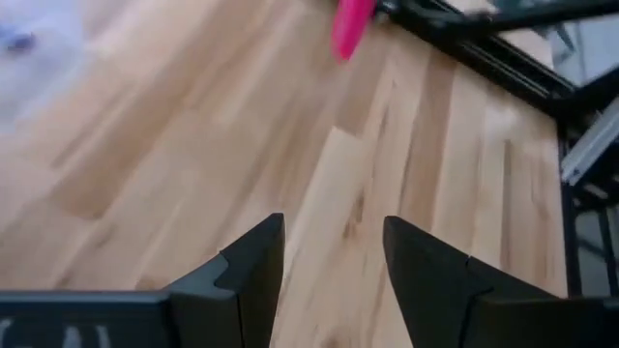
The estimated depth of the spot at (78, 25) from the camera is 0.269m.
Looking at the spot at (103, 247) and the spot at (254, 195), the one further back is the spot at (254, 195).
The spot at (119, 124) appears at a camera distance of 0.250m.
